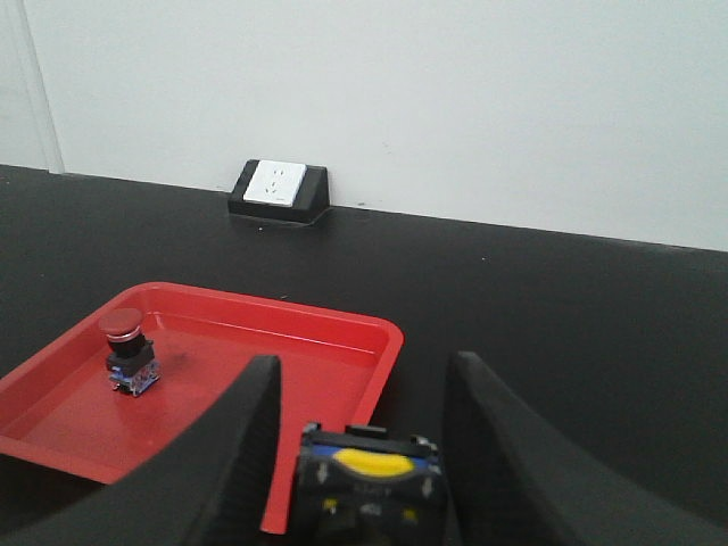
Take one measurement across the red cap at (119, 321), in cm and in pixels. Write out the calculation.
Physical size ≈ 3.8 cm
Edge pixels: (99, 321), (141, 321)
Apparent size = 141 - 99 = 42 px
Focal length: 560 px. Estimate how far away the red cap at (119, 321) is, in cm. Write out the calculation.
Depth = focal length * physical size / apparent size = 560 * 3.8 / 42 = 50.7 cm
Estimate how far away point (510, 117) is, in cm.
81.7
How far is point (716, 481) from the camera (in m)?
0.445
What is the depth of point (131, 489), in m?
0.069
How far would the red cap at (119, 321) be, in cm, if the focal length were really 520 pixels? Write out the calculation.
Depth = focal length * physical size / apparent size = 520 * 3.8 / 42 = 47.0 cm
